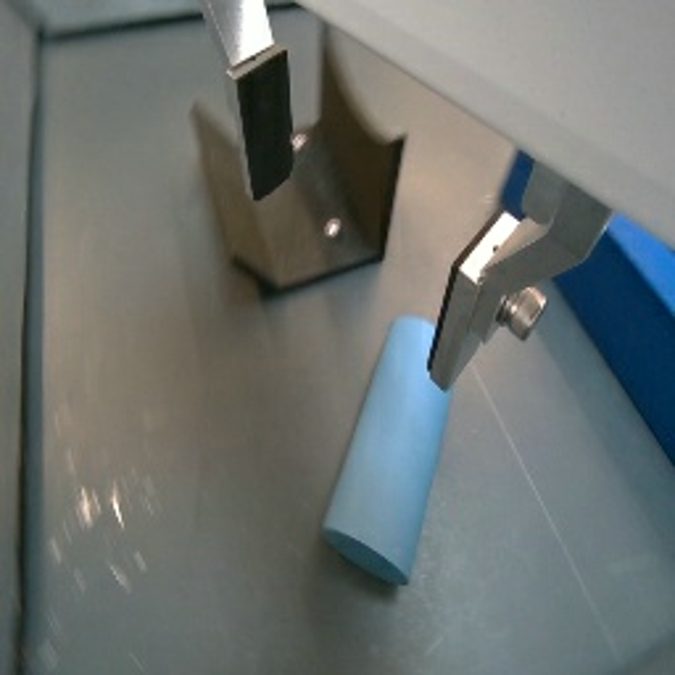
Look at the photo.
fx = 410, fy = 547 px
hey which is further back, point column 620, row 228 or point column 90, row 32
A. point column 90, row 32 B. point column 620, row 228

A.

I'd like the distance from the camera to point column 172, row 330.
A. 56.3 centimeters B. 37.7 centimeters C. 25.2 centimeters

C.

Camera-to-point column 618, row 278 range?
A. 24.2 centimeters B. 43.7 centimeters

A.

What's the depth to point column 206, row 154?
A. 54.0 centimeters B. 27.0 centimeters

B.

